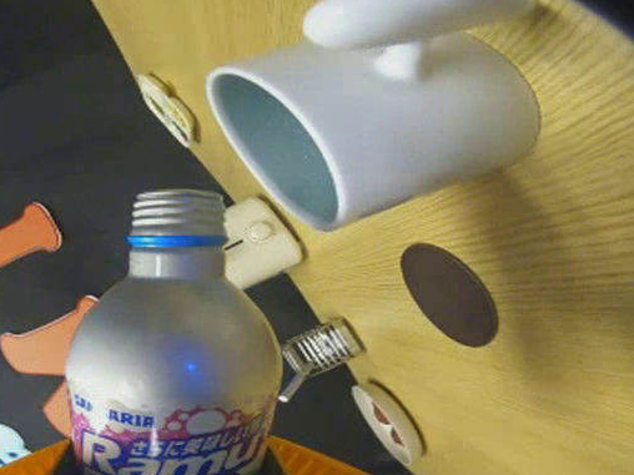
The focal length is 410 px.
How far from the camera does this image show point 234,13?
306 millimetres

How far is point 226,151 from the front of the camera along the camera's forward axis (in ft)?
1.81

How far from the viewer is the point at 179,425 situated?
88 mm

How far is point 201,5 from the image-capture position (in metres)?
0.33

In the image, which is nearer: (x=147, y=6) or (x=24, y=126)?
(x=147, y=6)

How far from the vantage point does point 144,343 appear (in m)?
0.09

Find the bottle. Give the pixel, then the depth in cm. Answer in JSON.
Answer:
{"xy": [172, 395], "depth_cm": 8.7}

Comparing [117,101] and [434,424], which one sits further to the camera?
[117,101]

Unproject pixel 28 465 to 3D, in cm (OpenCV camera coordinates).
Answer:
(-8.3, 8.1, 8.3)

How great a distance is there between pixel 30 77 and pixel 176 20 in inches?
25.06

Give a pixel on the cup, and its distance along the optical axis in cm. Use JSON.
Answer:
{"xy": [381, 127], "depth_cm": 12.9}

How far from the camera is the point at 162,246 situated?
10.3 centimetres

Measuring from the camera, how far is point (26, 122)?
0.73 m

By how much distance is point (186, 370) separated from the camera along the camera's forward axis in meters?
0.09

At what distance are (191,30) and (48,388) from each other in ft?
2.94

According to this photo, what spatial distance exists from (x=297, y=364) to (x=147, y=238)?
60.5 cm

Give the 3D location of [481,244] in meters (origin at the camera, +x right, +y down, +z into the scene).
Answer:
(0.114, 0.001, 0.265)

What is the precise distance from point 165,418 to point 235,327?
3.3cm
